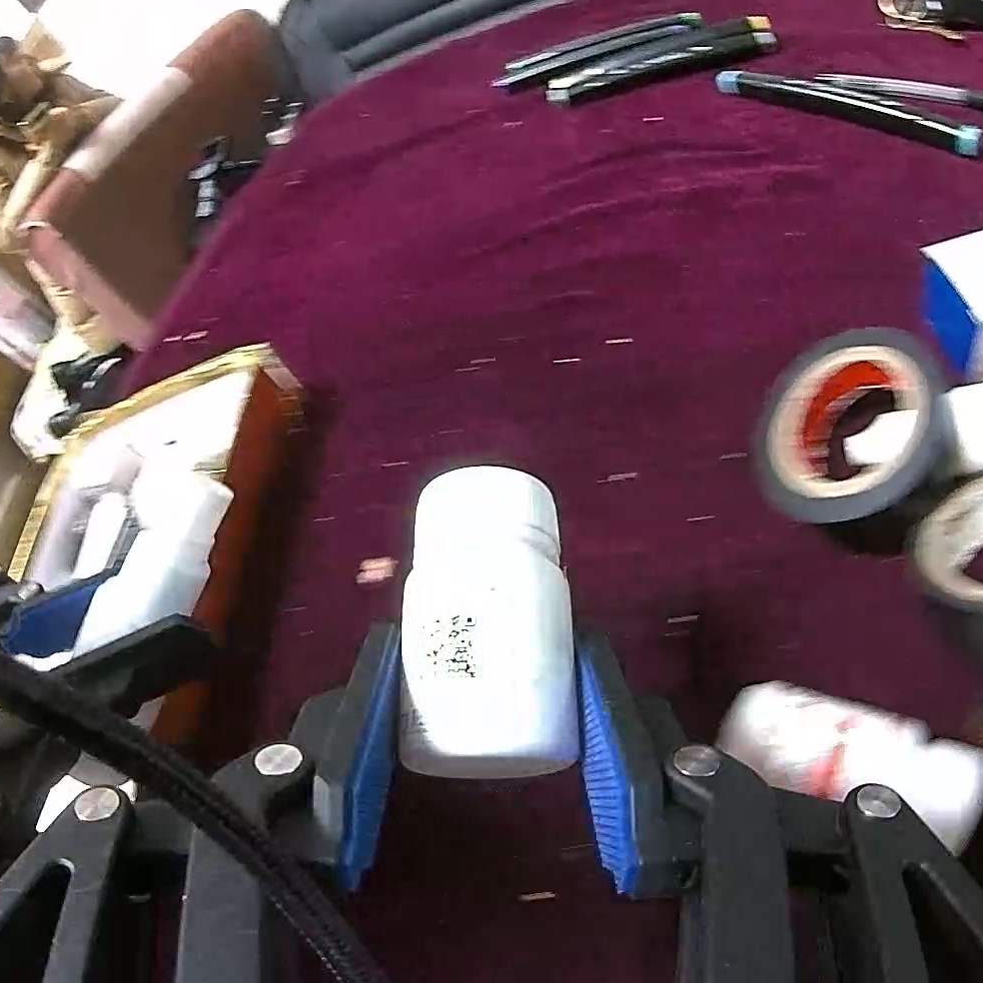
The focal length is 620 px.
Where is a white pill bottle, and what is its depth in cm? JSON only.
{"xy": [489, 624], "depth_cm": 10.3}
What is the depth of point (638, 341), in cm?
22.6
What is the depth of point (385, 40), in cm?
118.2
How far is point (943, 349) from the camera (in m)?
0.16
